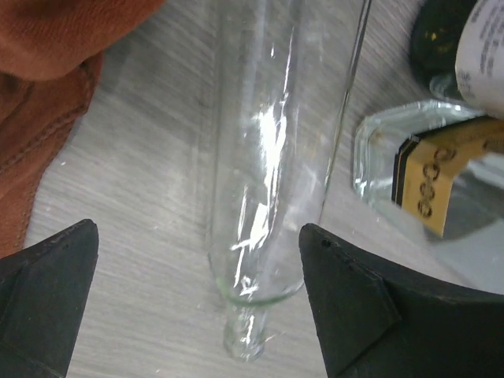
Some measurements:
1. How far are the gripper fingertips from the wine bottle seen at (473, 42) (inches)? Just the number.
6.1
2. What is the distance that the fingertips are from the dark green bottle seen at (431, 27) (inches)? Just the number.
6.7
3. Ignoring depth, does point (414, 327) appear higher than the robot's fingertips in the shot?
no
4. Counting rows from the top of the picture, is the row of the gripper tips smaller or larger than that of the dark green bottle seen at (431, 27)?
larger
